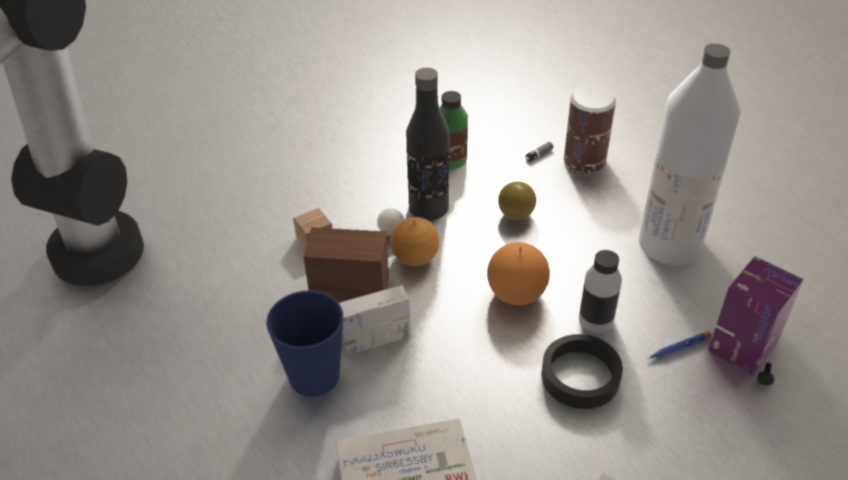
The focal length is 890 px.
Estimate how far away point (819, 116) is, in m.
1.458
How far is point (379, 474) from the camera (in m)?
0.951
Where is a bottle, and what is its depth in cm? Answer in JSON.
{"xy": [600, 292], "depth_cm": 108.3}
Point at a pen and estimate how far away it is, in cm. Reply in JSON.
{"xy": [681, 344], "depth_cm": 110.5}
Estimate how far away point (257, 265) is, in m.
1.230
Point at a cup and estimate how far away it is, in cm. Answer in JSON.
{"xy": [308, 328], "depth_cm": 108.0}
